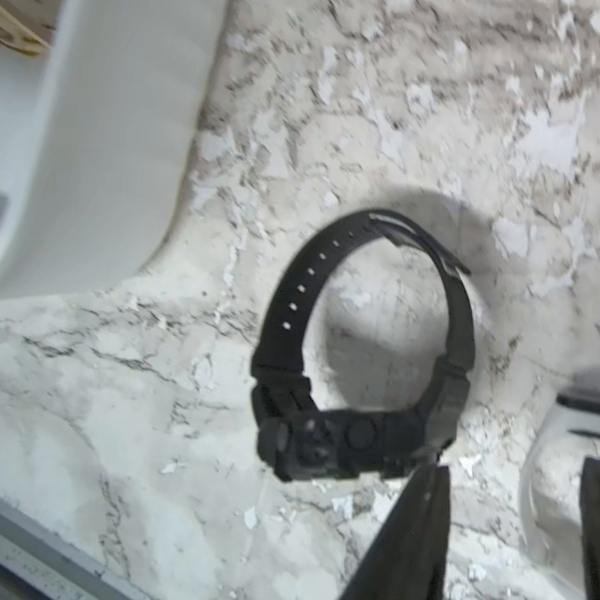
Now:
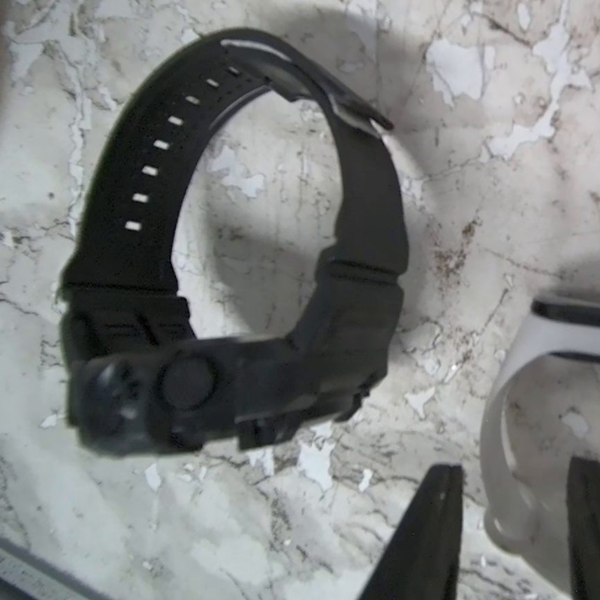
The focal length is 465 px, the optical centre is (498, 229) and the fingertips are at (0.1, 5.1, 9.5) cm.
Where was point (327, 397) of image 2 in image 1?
[427, 451]
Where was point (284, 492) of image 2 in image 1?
[358, 533]
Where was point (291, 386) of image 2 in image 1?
[414, 441]
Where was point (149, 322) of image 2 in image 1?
[295, 394]
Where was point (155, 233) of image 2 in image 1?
[297, 331]
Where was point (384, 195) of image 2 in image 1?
[465, 318]
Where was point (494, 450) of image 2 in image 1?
[523, 504]
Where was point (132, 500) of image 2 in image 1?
[229, 537]
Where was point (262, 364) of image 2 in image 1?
[399, 425]
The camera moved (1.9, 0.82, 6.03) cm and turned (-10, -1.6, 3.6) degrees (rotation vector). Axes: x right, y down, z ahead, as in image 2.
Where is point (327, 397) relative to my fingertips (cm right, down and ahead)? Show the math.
Match in image 1: (427, 451)
Lens distortion: small
With the camera's turn undone = (427, 451) rotated by (10, 1.6, -3.6) degrees = (455, 361)
Disparity in x = 455 − 327 = 128 px
Pixels from centre = 455 − 498 = -43 px
Depth = (focal length × move right − pixels from centre × move ahead) ÷ disparity = (465 × 1.9 − (-43) × 6.03) ÷ 128 = (883.5 − (-259.29)) ÷ 128 = 1142.79 ÷ 128 = 8.9 cm
Right of the camera ≈ -3.3 cm
Down from the camera ≈ 3.0 cm
From the fingertips = (right, down, depth) − fingertips = (-3.3, 3.0, 8.9) − (0.1, 5.1, 9.5) = (-3.4, -2.1, -0.6) cm
Is that point where the fingertips would close? no
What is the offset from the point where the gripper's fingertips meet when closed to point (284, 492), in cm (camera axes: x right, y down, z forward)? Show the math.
Match in image 1: (358, 533)
Lens distortion: small
With the camera's turn undone = (358, 533) rotated by (10, 1.6, -3.6) degrees = (399, 433)
Disparity in x = 399 − 284 = 115 px
Pixels from centre = 399 − 498 = -99 px
Depth = (focal length × move right − pixels from centre × move ahead) ÷ disparity = (465 × 1.9 − (-99) × 6.03) ÷ 115 = (883.5 − (-596.97)) ÷ 115 = 1480.47 ÷ 115 = 12.9 cm
Right of the camera ≈ -6.0 cm
Down from the camera ≈ 6.8 cm
From the fingertips = (right, down, depth) − fingertips = (-6.0, 6.8, 12.9) − (0.1, 5.1, 9.5) = (-6.1, 1.7, 3.4) cm
Is that point where the fingertips would close? no
